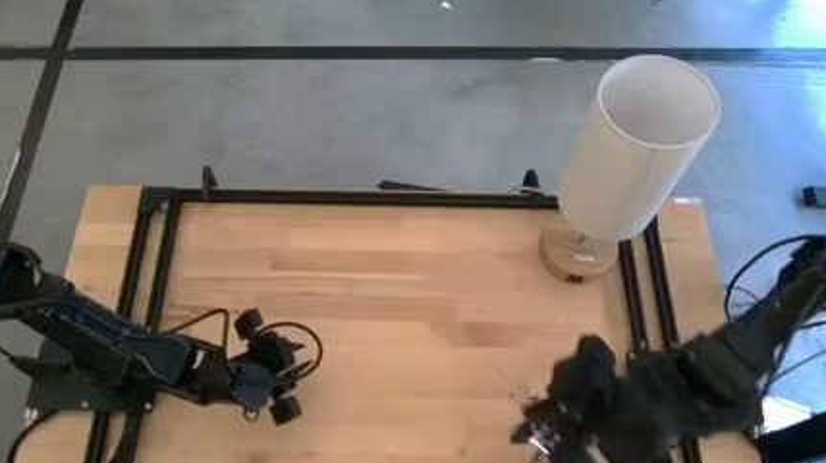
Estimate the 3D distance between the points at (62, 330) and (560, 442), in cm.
65.4
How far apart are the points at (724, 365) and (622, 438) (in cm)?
12.1
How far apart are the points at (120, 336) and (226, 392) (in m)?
0.15
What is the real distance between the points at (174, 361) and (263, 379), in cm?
12.0
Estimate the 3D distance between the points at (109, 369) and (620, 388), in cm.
69.7
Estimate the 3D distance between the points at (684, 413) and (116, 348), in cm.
65.2
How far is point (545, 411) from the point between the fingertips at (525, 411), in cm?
4.2
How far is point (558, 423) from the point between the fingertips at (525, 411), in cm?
7.6
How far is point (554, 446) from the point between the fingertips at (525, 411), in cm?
10.7
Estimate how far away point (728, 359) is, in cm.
59.4
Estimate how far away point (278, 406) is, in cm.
92.8
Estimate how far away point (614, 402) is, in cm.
67.8
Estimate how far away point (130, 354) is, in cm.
78.0
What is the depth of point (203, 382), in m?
0.83
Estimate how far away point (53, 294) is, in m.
0.71
